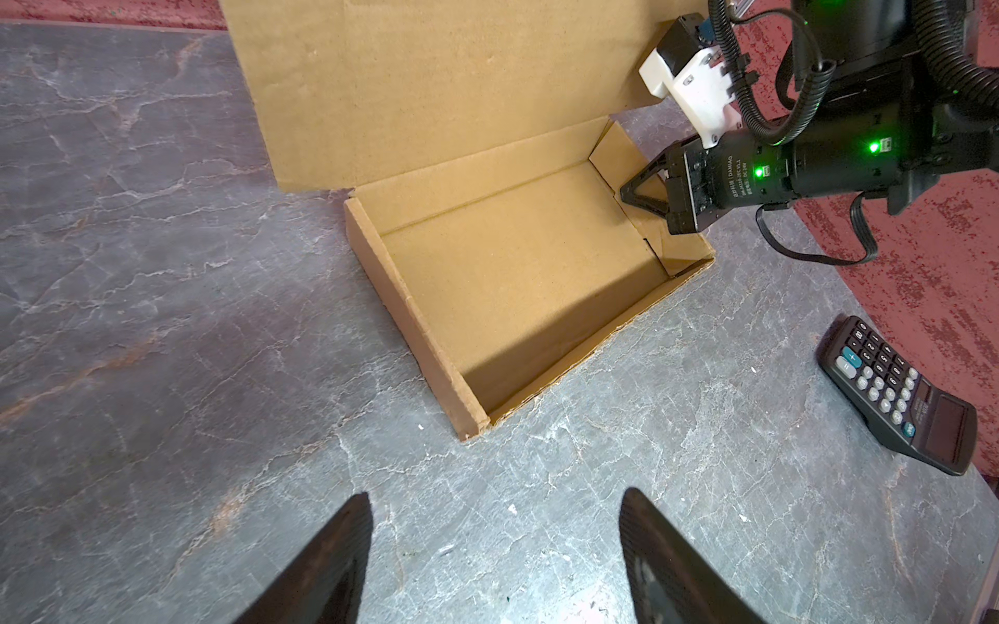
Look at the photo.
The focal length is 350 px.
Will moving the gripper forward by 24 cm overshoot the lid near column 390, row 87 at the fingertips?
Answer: yes
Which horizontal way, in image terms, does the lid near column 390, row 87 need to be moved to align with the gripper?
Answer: right
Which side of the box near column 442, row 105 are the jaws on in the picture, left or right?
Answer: right
